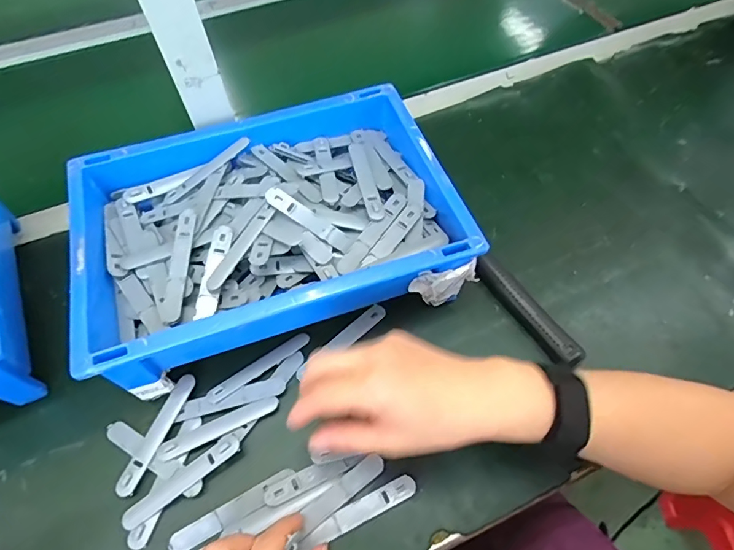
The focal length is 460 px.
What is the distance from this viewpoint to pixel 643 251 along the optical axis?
45.7 cm

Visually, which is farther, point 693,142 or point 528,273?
point 693,142

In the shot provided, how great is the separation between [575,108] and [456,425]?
0.458 m

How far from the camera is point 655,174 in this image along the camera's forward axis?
515mm

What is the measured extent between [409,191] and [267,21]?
183.8cm

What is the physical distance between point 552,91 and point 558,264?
25.8 cm

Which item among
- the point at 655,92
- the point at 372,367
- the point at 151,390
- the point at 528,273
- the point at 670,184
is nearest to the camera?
the point at 372,367

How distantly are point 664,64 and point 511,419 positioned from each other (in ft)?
1.912

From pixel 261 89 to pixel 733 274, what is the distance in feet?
7.238

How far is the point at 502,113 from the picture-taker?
55.0 cm

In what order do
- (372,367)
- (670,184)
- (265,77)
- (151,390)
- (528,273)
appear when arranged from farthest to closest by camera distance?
1. (265,77)
2. (670,184)
3. (528,273)
4. (151,390)
5. (372,367)

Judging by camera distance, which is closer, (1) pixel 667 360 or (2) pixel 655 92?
(1) pixel 667 360

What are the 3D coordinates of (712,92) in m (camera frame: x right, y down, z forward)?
(0.438, -0.232, 0.590)

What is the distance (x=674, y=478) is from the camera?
313mm

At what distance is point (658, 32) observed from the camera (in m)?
0.645

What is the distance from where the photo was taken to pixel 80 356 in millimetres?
315

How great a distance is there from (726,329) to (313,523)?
389mm

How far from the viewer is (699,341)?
40.5 cm

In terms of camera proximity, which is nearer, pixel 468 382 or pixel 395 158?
pixel 468 382

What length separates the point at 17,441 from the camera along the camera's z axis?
14.59 inches

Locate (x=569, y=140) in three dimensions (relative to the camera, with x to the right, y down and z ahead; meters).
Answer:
(0.238, -0.158, 0.547)

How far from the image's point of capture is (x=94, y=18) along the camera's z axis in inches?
26.71

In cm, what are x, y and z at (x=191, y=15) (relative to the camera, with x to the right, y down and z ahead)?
(-13.8, -20.5, 36.6)
